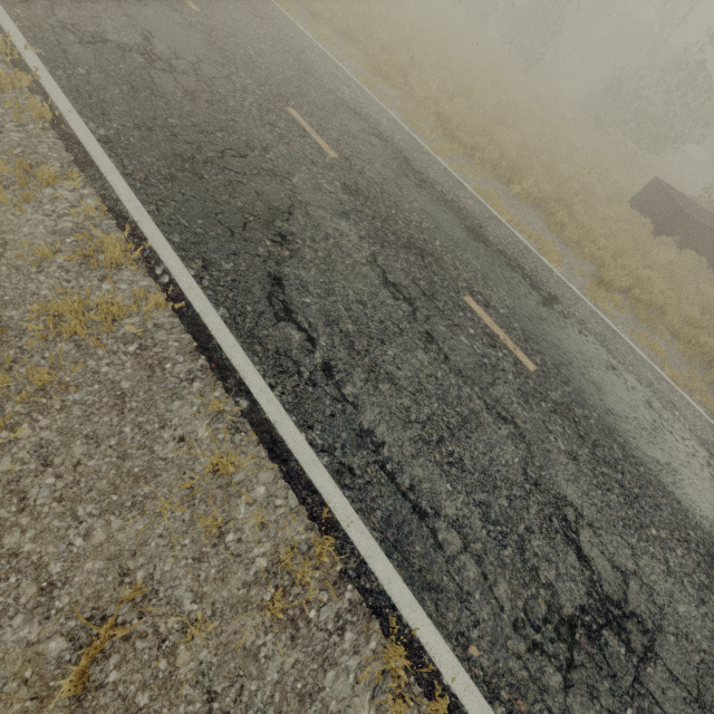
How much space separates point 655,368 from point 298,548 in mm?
7854

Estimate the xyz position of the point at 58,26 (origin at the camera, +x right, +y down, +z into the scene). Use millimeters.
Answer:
(-4552, -5045, 5445)

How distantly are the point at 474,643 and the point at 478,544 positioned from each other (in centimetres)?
76

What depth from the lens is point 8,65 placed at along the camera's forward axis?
4.77 metres

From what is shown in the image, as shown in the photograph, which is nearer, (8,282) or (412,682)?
(412,682)

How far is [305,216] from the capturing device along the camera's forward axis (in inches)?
203

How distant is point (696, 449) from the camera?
235 inches

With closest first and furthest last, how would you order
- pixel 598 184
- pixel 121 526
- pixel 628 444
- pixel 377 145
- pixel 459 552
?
pixel 121 526 → pixel 459 552 → pixel 628 444 → pixel 377 145 → pixel 598 184

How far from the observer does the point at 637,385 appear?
251 inches

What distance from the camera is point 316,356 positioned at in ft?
12.9

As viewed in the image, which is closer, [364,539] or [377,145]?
[364,539]

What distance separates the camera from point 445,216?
6949mm

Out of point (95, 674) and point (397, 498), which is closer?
point (95, 674)

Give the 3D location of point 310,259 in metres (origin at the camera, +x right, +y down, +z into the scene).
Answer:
(-0.61, -1.29, 4.73)

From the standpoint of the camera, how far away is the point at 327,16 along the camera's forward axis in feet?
38.7

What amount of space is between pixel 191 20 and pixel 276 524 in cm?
963

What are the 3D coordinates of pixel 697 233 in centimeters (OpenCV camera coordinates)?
(1219, -441, 1277)

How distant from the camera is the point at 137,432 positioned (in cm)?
302

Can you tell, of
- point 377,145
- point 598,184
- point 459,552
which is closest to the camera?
point 459,552

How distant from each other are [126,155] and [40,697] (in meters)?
5.26

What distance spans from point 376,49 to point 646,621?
15.0 m

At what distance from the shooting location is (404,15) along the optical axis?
16516 mm

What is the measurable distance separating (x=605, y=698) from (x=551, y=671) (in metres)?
0.56
